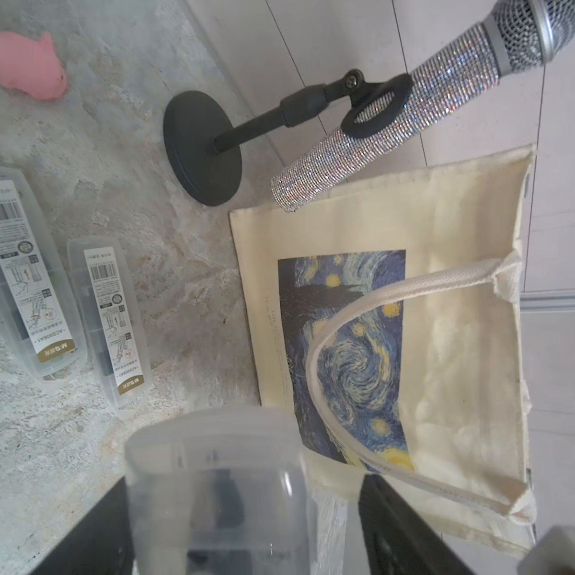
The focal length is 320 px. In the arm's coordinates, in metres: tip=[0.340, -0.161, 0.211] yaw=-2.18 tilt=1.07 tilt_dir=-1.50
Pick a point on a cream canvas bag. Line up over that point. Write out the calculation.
Cream canvas bag: at (398, 230)
Going straight down, the gripper lands at: (3, 409)
Gap right in the image ≈ 0.222 m
Gap up in the image ≈ 0.132 m
Image right, in the arm's axes = (cos(yaw), sin(yaw)) = (cos(-2.18), sin(-2.18)) = (-0.572, -0.820)
Image up, in the arm's axes = (-sin(yaw), cos(yaw)) = (0.820, -0.572)
Move = gap right × image right + gap up × image up = 0.222 × (-0.572, -0.820) + 0.132 × (0.820, -0.572) = (-0.019, -0.258) m
Target = tip + move = (0.340, -0.161) + (-0.019, -0.258) = (0.321, -0.419) m
Length of the move = √((-0.019)² + (-0.258)²) = 0.259 m
Lined up already (within 0.02 m)? 0.259 ≥ 0.02, so no
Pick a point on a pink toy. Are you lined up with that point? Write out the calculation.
Pink toy: at (24, 61)
Going straight down, the gripper lands at: (3, 409)
Gap right in the image ≈ -0.012 m (measured in the arm's xy plane; from this camera angle, the point appears right of the landing spot)
Gap up in the image ≈ 0.211 m
Image right, in the arm's axes = (cos(yaw), sin(yaw)) = (cos(-2.18), sin(-2.18)) = (-0.572, -0.820)
Image up, in the arm's axes = (-sin(yaw), cos(yaw)) = (0.820, -0.572)
Move = gap right × image right + gap up × image up = -0.012 × (-0.572, -0.820) + 0.211 × (0.820, -0.572) = (0.180, -0.111) m
Target = tip + move = (0.340, -0.161) + (0.180, -0.111) = (0.520, -0.272) m
Length of the move = √(0.180² + (-0.111)²) = 0.211 m
Lined up (within 0.02 m)? 0.211 ≥ 0.02, so no
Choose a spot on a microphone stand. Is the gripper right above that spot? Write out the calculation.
Microphone stand: at (203, 140)
Going straight down, the gripper lands at: (3, 409)
Gap right in the image ≈ 0.152 m
Gap up in the image ≈ 0.242 m
Image right, in the arm's axes = (cos(yaw), sin(yaw)) = (cos(-2.18), sin(-2.18)) = (-0.572, -0.820)
Image up, in the arm's axes = (-sin(yaw), cos(yaw)) = (0.820, -0.572)
Move = gap right × image right + gap up × image up = 0.152 × (-0.572, -0.820) + 0.242 × (0.820, -0.572) = (0.111, -0.263) m
Target = tip + move = (0.340, -0.161) + (0.111, -0.263) = (0.451, -0.424) m
Length of the move = √(0.111² + (-0.263)²) = 0.285 m
Lined up (within 0.02 m)? 0.285 ≥ 0.02, so no
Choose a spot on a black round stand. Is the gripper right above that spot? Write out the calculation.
Black round stand: at (206, 170)
Going straight down, the gripper lands at: (3, 409)
Gap right in the image ≈ 0.159 m
Gap up in the image ≈ 0.213 m
Image right, in the arm's axes = (cos(yaw), sin(yaw)) = (cos(-2.18), sin(-2.18)) = (-0.572, -0.820)
Image up, in the arm's axes = (-sin(yaw), cos(yaw)) = (0.820, -0.572)
Move = gap right × image right + gap up × image up = 0.159 × (-0.572, -0.820) + 0.213 × (0.820, -0.572) = (0.084, -0.252) m
Target = tip + move = (0.340, -0.161) + (0.084, -0.252) = (0.424, -0.413) m
Length of the move = √(0.084² + (-0.252)²) = 0.266 m
Lined up (within 0.02 m)? 0.266 ≥ 0.02, so no
